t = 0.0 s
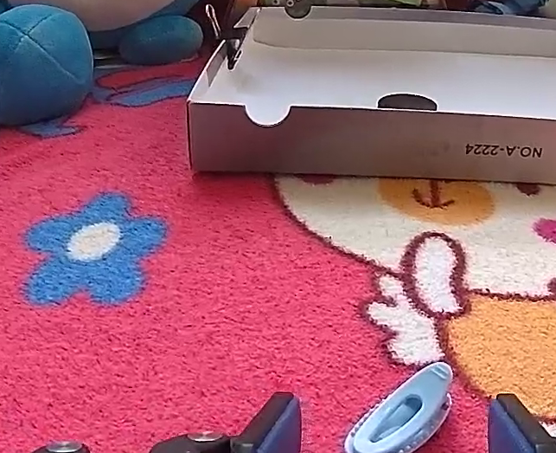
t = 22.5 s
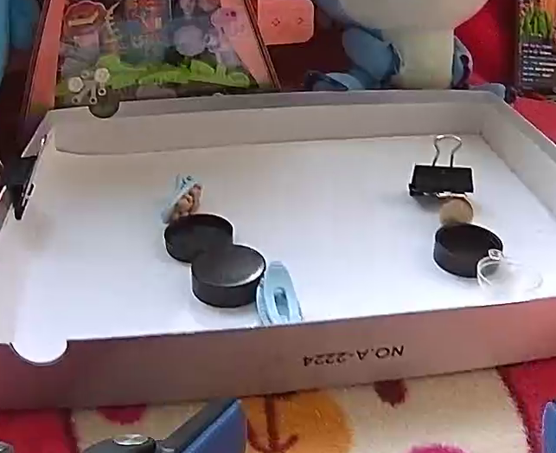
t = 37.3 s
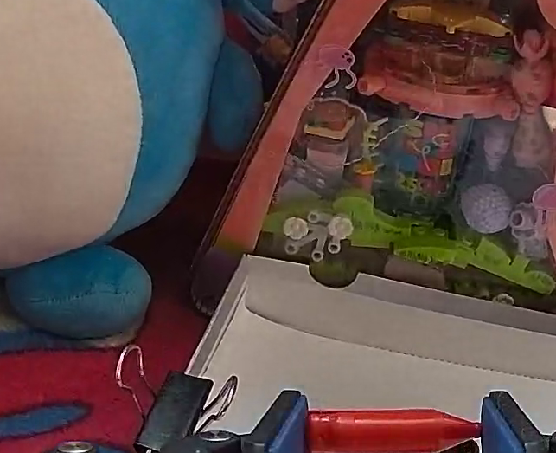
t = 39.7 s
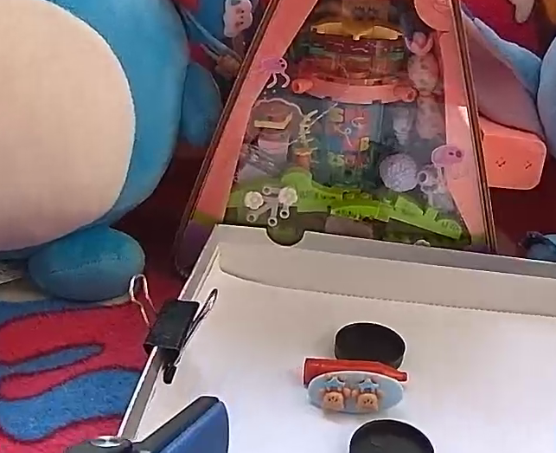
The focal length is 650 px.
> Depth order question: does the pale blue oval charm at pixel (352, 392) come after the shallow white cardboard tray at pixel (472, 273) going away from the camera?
nope
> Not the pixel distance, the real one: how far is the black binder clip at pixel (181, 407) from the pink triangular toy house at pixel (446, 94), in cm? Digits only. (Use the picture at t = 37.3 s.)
14.8
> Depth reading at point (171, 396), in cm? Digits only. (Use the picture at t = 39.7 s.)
25.5
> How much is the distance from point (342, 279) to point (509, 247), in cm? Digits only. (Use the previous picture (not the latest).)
7.1
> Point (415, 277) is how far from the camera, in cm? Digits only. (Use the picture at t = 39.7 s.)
33.6
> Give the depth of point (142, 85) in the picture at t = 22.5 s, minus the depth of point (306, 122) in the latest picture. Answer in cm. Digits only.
7.0
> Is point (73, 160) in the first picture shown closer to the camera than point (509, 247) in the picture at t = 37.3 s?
nope
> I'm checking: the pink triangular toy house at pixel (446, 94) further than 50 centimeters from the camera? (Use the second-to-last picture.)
nope
